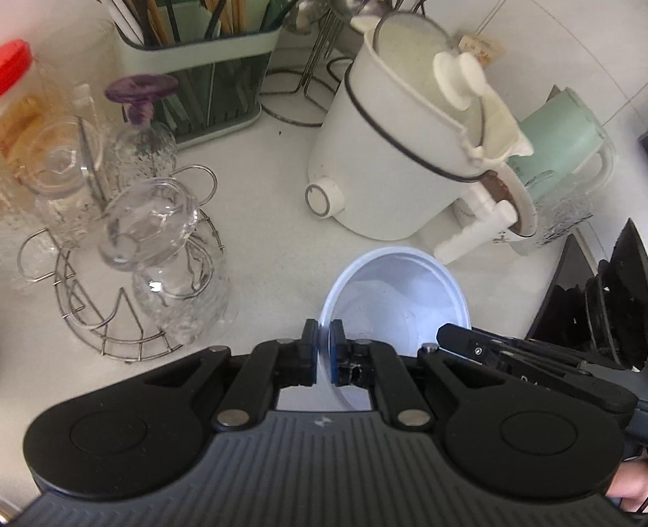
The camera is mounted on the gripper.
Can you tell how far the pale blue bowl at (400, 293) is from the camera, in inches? about 8.8 in
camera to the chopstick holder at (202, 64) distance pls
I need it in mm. about 220 mm
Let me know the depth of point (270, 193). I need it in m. about 0.324 m
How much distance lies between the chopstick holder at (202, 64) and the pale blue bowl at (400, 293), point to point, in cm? about 26.3 cm
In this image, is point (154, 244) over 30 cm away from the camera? no
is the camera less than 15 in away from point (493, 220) yes
